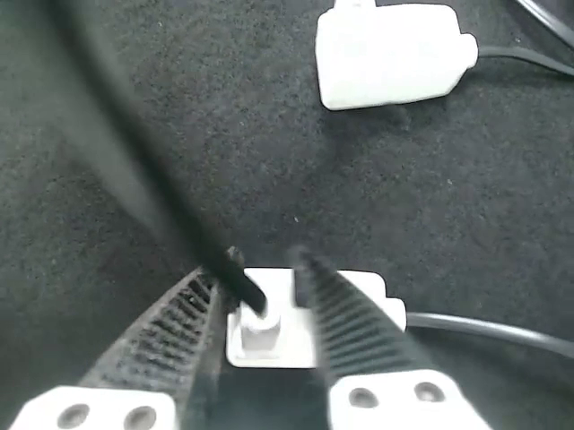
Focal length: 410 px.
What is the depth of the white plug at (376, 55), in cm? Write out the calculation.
Actual size ≈ 5.8 cm
Edge pixels: (316, 55), (477, 55)
Size in the image = 477 - 316 = 161 px
Distance from the camera = focal length * actual size / size in the image = 410 * 5.8 / 161 = 14.8 cm
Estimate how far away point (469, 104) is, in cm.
15.8
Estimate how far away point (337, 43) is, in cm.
13.3
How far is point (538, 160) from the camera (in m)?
0.15
